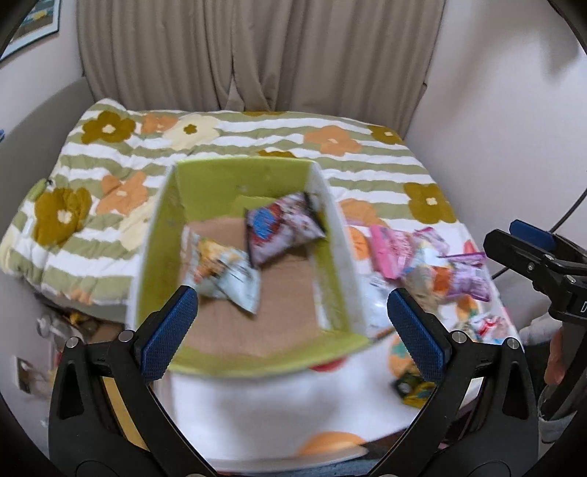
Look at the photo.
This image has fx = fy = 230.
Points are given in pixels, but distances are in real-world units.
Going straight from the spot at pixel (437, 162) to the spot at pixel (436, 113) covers 31.1 cm.
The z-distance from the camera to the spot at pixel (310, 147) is 99.6 cm.
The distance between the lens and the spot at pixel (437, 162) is 107.0 cm.
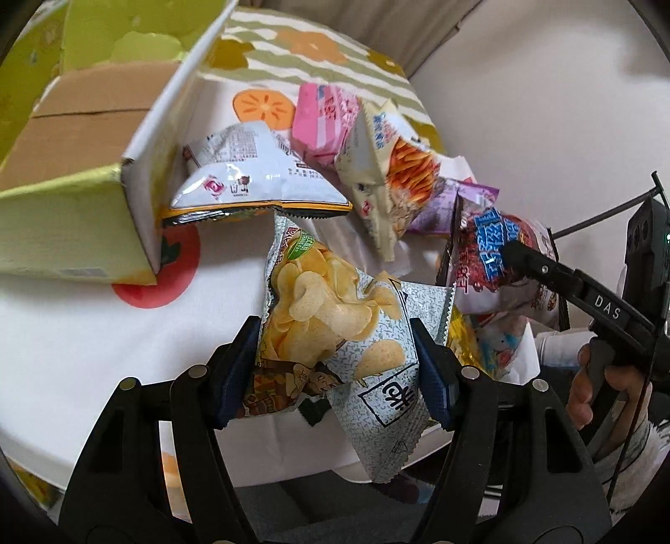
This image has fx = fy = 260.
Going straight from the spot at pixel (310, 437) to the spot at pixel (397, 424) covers 10.3 cm.
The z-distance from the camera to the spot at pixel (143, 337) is 13.3 cm.
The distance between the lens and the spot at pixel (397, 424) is 8.8 cm.
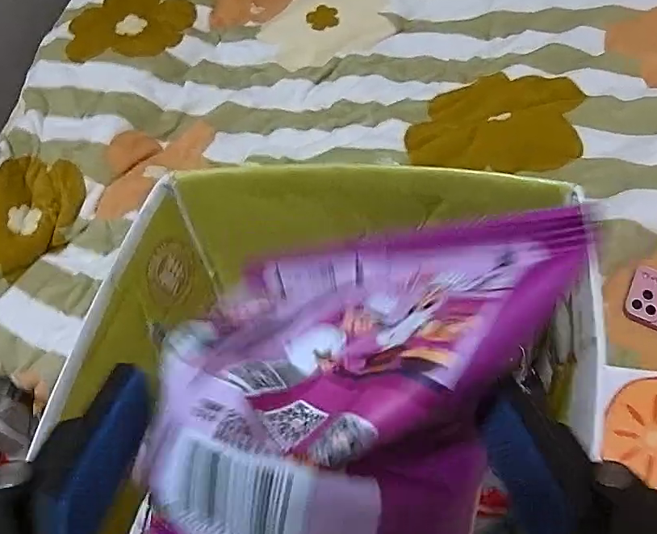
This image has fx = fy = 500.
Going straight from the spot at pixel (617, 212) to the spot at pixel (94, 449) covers 57.3 cm.
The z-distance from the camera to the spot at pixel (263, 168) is 26.8 cm.
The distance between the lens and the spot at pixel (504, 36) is 73.0 cm.
